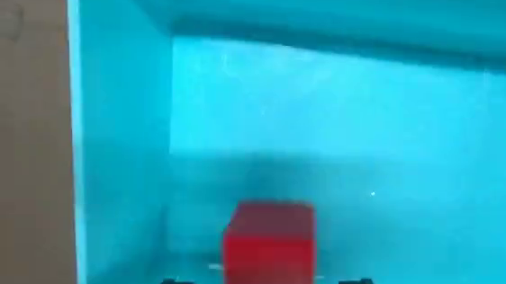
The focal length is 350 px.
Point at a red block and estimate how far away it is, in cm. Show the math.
Location: (268, 237)
Edges: (223, 257), (314, 257)
Size in pixels = 314 - 223 = 91 px
Real size: about 4.7 cm
Depth = focal length * real size / size in pixels = 350 * 4.7 / 91 = 18.1 cm
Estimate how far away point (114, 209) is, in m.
0.182
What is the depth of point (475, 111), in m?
0.245
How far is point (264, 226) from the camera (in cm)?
19.6
